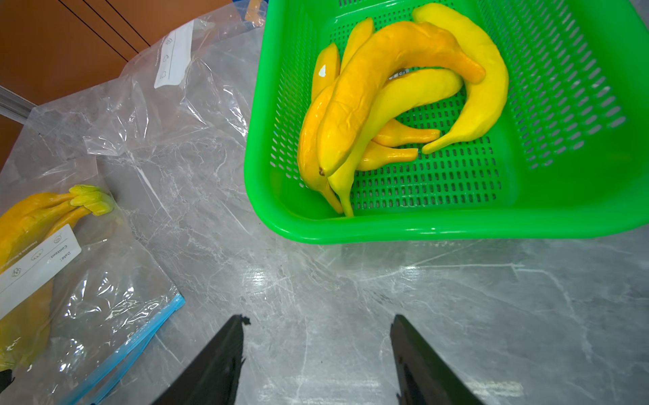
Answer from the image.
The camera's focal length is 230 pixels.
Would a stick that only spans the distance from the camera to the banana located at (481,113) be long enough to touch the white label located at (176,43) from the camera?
no
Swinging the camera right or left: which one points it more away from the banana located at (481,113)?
left
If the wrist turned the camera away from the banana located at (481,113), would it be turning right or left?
left
